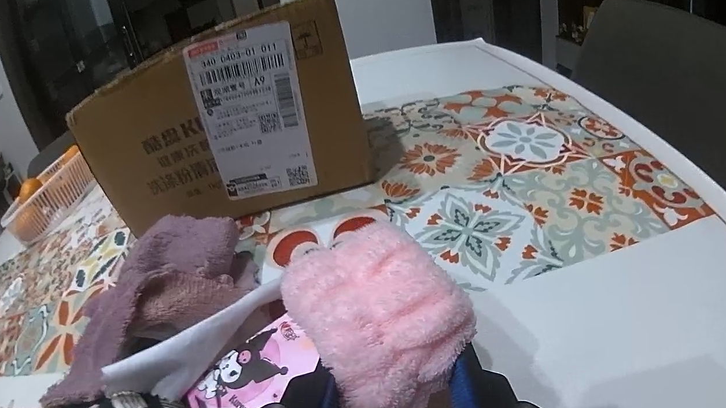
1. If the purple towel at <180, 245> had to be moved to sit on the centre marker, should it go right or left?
right
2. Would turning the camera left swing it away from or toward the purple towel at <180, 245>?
toward
